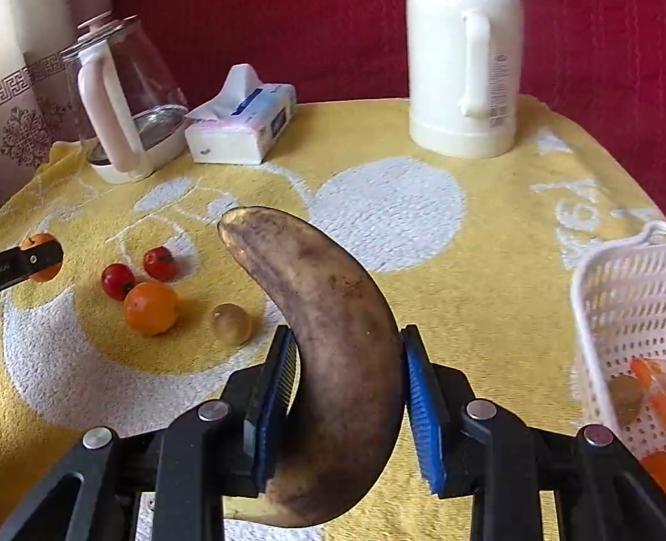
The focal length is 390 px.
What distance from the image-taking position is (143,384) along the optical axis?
0.23m

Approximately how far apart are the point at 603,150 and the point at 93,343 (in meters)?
0.57

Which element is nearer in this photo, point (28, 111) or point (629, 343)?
point (629, 343)

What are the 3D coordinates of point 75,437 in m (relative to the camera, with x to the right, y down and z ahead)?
(-0.168, 0.113, 0.200)

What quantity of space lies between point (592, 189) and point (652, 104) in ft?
2.31

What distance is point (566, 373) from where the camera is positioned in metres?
0.20

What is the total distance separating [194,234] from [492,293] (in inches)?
9.73

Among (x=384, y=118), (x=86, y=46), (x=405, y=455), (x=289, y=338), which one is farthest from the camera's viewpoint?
(x=384, y=118)

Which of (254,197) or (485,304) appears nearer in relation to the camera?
(485,304)

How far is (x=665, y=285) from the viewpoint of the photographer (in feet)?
0.58

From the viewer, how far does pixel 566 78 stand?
701 mm

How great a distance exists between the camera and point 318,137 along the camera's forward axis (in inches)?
17.39

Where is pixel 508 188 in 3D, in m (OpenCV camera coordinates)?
(0.160, -0.072, 0.327)

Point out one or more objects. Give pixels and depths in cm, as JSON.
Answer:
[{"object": "yellow towel", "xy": [476, 306], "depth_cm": 24.5}, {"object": "small brownish fruit", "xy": [231, 324], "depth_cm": 23.3}, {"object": "browned banana", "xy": [329, 364], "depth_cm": 10.2}]

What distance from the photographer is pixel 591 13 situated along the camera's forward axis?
607 millimetres

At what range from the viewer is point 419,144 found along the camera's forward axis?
40.9 centimetres

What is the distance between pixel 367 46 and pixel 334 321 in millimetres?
853

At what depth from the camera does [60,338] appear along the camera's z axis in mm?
262
